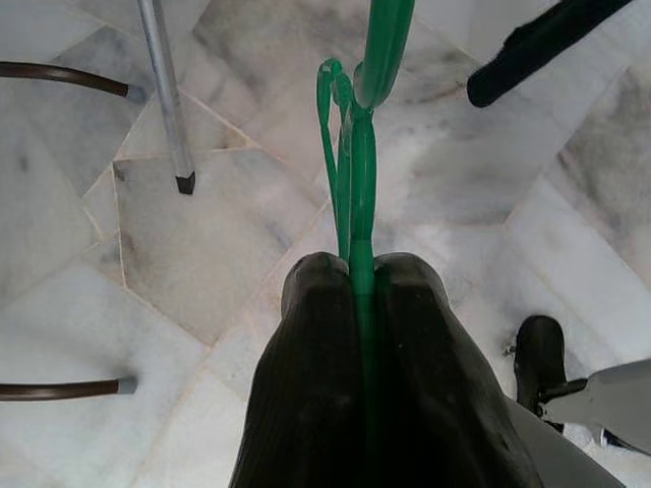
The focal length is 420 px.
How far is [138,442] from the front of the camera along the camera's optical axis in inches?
24.28

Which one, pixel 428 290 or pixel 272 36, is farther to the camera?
pixel 272 36

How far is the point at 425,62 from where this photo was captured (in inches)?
27.49

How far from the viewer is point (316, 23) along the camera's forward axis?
704mm

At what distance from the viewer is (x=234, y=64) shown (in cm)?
69.1

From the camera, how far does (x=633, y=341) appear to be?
0.644 metres

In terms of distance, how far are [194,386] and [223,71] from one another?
51.2cm

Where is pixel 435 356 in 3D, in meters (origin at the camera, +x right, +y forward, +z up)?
(0.016, 0.061, -0.017)

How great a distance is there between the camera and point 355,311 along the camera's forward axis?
0.229ft

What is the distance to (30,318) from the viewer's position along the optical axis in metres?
0.636

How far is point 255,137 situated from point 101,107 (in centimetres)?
26.3

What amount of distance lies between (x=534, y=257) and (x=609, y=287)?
128 mm

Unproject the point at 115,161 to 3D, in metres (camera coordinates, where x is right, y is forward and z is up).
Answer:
(-0.349, 0.668, 0.136)

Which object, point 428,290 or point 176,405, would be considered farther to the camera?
point 176,405

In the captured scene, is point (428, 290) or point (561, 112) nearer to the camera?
point (428, 290)

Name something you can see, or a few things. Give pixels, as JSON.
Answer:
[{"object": "green hanger", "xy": [353, 173]}]

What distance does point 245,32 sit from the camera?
0.699 metres

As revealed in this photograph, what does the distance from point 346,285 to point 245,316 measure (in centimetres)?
59.1
